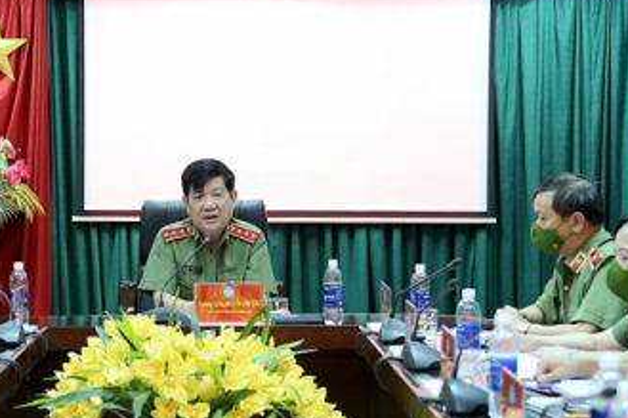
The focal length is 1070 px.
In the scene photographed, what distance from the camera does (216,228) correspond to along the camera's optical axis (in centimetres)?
380

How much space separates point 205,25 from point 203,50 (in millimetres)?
120

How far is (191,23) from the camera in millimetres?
5221

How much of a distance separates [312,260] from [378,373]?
99.4 inches

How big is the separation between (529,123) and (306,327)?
2353 millimetres

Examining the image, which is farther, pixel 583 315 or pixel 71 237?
pixel 71 237

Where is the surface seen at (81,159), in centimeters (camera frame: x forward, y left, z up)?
(521, 115, 25)

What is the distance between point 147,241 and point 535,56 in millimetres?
2254

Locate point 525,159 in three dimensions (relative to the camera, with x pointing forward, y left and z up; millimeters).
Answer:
(5310, -1021, 237)

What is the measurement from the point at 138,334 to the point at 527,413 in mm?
729

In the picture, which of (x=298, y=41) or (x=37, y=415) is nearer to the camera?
(x=37, y=415)

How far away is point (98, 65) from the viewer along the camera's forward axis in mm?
5204

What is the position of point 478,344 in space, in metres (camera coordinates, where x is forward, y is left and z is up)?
(2.59, -0.39, -0.33)

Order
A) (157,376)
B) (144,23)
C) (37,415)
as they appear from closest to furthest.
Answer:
(157,376) → (37,415) → (144,23)

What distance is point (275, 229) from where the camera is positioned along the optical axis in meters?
5.31

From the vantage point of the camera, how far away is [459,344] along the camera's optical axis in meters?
2.38

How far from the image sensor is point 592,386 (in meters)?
2.18

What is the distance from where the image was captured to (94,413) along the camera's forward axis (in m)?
1.86

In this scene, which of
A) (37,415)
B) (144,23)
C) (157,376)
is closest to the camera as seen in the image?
(157,376)

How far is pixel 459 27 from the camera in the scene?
528cm

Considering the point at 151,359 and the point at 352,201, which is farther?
the point at 352,201

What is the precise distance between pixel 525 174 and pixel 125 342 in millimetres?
3685

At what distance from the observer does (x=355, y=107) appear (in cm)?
528
